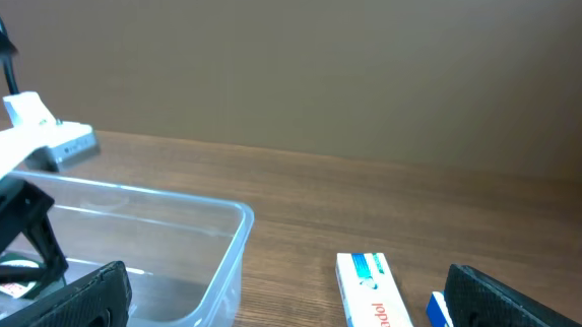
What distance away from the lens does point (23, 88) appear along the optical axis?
2.185 ft

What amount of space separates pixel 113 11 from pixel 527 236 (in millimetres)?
740

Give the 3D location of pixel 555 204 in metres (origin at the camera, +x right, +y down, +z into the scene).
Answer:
(0.426, 0.066, 0.519)

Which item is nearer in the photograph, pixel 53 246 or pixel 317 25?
pixel 53 246

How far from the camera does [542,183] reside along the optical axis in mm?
583

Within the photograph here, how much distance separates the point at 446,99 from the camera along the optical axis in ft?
1.829

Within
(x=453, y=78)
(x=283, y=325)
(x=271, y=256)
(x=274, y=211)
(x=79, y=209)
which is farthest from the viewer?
(x=453, y=78)

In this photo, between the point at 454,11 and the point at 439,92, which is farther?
the point at 439,92

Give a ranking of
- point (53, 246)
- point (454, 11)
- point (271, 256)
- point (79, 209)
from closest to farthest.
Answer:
point (53, 246) < point (79, 209) < point (271, 256) < point (454, 11)

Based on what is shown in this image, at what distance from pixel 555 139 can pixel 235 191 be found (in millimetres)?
557

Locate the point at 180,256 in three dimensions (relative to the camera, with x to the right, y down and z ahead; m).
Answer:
(-0.123, 0.103, 0.369)

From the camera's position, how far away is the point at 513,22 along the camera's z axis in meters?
0.491

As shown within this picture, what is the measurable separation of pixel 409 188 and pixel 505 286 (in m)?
0.487

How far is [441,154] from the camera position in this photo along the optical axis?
0.605 meters

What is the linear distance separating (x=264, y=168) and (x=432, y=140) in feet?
1.011

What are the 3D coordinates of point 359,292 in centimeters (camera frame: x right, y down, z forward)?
(6.4, 12.1, 30.9)

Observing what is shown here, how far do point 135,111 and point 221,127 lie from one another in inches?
6.95

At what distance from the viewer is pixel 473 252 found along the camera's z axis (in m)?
0.404

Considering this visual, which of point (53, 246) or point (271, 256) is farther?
point (271, 256)

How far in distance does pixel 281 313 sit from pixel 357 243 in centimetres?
14.0

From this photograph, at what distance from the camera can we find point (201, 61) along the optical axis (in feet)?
1.930

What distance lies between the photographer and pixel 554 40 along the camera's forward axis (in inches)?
19.44

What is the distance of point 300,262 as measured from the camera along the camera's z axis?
373 mm
